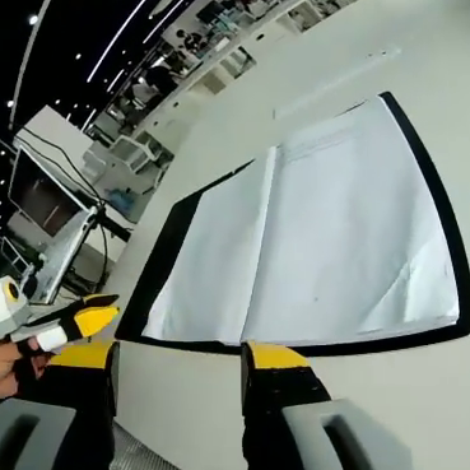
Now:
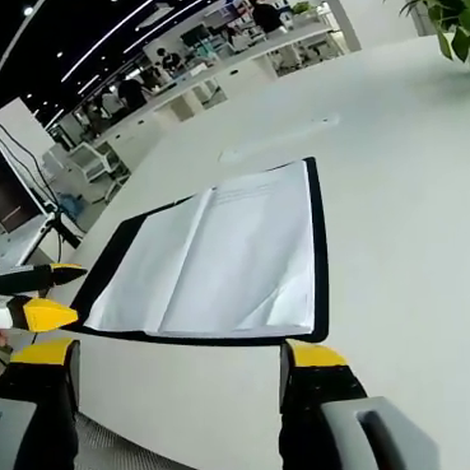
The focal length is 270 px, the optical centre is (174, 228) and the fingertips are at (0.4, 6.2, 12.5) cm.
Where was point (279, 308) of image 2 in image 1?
[415, 293]
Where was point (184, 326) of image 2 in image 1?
[278, 331]
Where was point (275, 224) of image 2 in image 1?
[376, 174]
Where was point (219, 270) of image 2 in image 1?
[315, 246]
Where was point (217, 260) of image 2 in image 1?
[308, 233]
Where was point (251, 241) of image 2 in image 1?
[350, 201]
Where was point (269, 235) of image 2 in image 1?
[372, 189]
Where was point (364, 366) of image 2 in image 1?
out of view
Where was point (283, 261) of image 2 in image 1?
[404, 224]
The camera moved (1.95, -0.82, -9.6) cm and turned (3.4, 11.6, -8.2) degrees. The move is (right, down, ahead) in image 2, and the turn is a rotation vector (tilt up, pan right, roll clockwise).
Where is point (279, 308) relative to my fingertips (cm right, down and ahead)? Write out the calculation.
Match in image 1: (415, 293)
Lens distortion: too large to triangulate
Depth by eye ~ 23.9 cm
Right of the camera ~ 10.2 cm
Down from the camera ~ 7.7 cm
From the fingertips = (right, down, depth) - fingertips = (10.2, 7.7, 23.9) - (0.4, 6.2, 12.5) = (9.8, 1.5, 11.4) cm
Would closing now pinch that exact spot? no
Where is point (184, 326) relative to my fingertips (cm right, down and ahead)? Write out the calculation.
Match in image 1: (278, 331)
Lens distortion: too large to triangulate
Depth by eye ~ 30.0 cm
Right of the camera ~ 1.2 cm
Down from the camera ~ 11.4 cm
From the fingertips = (right, down, depth) - fingertips = (1.2, 11.4, 30.0) - (0.4, 6.2, 12.5) = (0.8, 5.2, 17.5) cm
Would closing now pinch that exact spot? no
